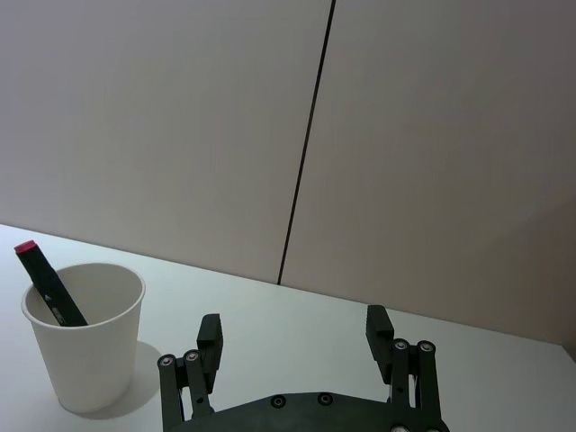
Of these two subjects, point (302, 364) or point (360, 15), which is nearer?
point (360, 15)

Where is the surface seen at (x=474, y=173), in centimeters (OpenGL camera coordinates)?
(22.4, 5.1, -41.9)

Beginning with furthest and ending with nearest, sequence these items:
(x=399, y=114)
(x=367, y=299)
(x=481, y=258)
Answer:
1. (x=367, y=299)
2. (x=481, y=258)
3. (x=399, y=114)

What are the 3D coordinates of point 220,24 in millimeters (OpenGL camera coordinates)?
(-73, 215, -394)

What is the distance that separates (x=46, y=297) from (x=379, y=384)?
0.35m

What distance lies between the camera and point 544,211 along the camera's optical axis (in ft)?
1.39

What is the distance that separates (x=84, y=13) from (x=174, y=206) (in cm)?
25.4

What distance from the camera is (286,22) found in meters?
0.38

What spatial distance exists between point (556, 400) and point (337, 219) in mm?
339

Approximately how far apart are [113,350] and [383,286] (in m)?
0.35

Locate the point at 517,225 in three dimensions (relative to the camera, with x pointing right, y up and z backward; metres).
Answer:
(0.287, -0.011, -0.436)

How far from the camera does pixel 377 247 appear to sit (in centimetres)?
48.1

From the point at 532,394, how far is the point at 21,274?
0.66 m

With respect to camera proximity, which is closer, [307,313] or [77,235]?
[307,313]

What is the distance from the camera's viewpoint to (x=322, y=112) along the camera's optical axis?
1.370 feet

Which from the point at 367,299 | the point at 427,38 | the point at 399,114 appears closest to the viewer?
the point at 427,38

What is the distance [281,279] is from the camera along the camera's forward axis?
52.4cm

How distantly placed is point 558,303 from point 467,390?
0.610ft

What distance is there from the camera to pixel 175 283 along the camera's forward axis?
495 millimetres

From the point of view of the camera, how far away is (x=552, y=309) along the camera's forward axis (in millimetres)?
478

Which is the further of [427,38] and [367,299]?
[367,299]

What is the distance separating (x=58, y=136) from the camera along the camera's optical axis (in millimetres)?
482

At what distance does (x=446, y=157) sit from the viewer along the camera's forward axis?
416 mm
